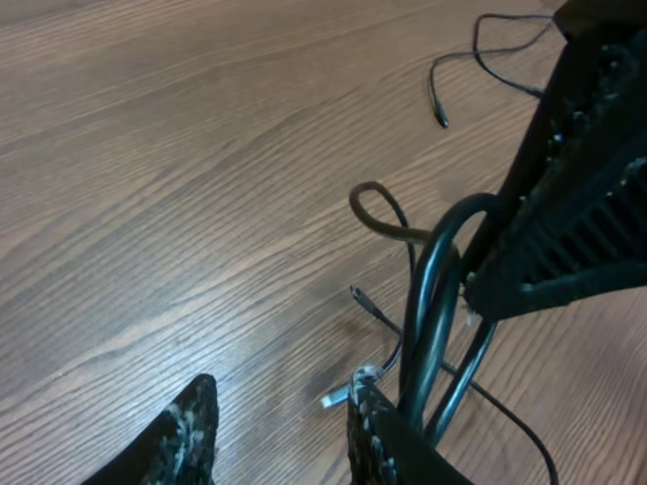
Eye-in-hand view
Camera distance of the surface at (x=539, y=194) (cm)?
11.7 centimetres
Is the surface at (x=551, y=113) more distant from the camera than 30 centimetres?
No
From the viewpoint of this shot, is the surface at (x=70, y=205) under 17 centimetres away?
No
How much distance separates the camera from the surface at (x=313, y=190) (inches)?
17.6 inches
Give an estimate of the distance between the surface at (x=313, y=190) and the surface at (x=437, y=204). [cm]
14.0 centimetres
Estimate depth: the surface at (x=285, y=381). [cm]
34.1 centimetres
